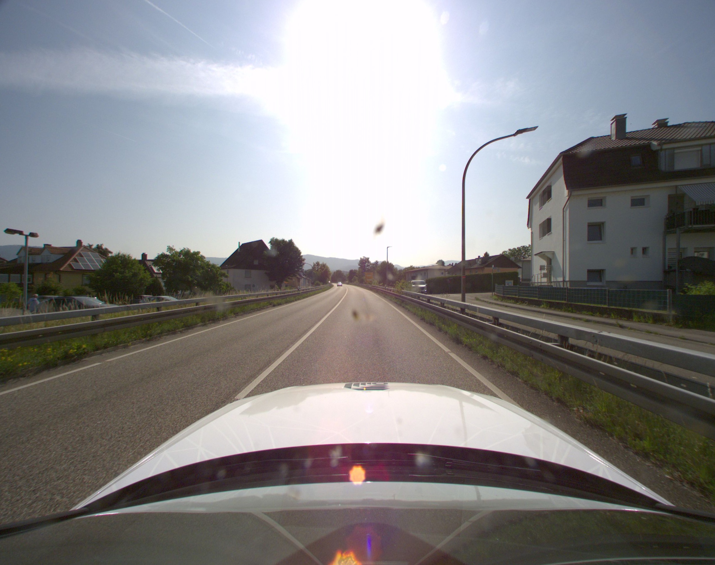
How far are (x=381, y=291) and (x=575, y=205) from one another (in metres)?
19.2

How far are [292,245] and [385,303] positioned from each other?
144ft

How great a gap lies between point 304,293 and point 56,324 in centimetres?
2310

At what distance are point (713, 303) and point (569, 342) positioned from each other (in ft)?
38.5

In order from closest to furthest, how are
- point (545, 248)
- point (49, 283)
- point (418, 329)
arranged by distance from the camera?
1. point (418, 329)
2. point (545, 248)
3. point (49, 283)

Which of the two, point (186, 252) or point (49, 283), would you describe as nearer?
point (186, 252)

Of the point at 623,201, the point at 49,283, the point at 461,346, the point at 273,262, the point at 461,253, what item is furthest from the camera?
the point at 273,262

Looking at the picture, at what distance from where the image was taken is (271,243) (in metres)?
57.9

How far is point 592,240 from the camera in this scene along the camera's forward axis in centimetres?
1808

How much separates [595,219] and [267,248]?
186 feet

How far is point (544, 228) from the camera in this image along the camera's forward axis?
23.8 meters

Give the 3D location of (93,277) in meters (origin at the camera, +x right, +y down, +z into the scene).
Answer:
(-35.41, -0.46, 35.24)

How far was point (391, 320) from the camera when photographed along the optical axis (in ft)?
33.9

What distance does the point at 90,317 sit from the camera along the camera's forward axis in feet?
21.0

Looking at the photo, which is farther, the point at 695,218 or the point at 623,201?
the point at 623,201

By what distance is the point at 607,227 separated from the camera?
57.7ft

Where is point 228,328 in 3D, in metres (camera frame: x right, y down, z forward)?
(-4.69, 1.65, 9.37)

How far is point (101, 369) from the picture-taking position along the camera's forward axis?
5.07m

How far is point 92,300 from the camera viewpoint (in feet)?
27.0

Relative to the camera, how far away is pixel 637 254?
17.1 m

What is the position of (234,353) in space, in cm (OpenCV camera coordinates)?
(-284, 158, 594)

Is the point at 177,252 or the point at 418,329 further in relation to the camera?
the point at 177,252

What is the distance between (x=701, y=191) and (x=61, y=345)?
28.3m
